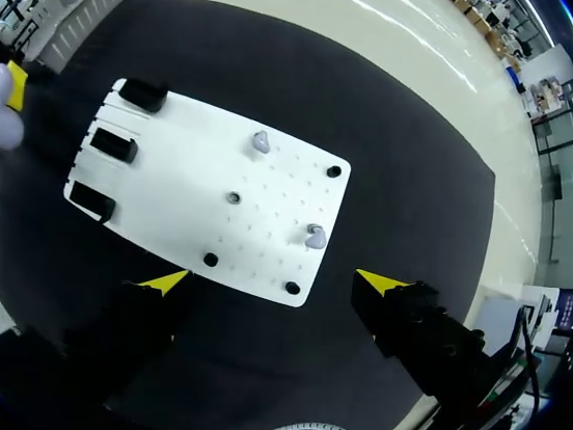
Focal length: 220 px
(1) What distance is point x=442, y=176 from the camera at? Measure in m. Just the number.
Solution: 0.272
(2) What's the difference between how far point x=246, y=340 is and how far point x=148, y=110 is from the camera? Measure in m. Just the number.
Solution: 0.034
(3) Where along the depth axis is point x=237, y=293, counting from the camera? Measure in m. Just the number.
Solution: 0.202
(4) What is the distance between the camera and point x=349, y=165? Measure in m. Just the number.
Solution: 0.225
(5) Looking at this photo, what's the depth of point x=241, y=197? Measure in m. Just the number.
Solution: 0.190
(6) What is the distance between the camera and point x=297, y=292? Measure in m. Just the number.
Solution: 0.198
